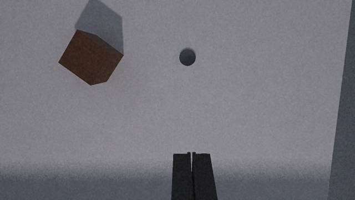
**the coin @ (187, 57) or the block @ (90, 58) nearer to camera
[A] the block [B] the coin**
[A]

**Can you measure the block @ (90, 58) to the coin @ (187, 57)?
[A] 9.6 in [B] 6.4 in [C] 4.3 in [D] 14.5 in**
[C]

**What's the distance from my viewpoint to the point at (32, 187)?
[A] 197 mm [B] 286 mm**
[B]

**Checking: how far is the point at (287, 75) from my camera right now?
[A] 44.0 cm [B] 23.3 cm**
[B]

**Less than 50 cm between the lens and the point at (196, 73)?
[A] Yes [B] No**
[A]

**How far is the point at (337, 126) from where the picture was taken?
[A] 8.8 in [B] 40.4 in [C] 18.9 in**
[B]

